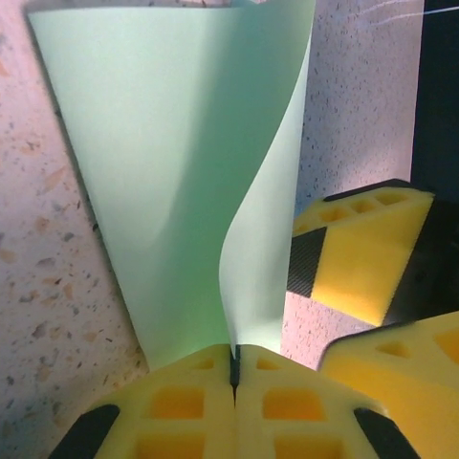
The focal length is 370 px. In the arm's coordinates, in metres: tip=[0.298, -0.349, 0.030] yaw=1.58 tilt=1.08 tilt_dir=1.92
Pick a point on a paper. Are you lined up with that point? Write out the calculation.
Paper: at (180, 99)
Where the gripper would land if lowered straight down: (235, 365)
Error right in the picture ≈ -0.001 m
Error up in the picture ≈ 0.065 m
Picture right, in the arm's axes = (cos(yaw), sin(yaw)) = (cos(1.58), sin(1.58)) = (-0.009, 1.000)
Picture up, in the arm's axes = (-sin(yaw), cos(yaw)) = (-1.000, -0.009)
Move = error right * picture right + error up * picture up = -0.001 * (-0.009, 1.000) + 0.065 * (-1.000, -0.009) = (-0.065, -0.002) m
Goal = tip + move = (0.298, -0.349) + (-0.065, -0.002) = (0.233, -0.351) m
Length of the move = sqrt((-0.065)^2 + (-0.002)^2) = 0.065 m
Lined up (within 0.02 m)? 0.065 >= 0.02, so no
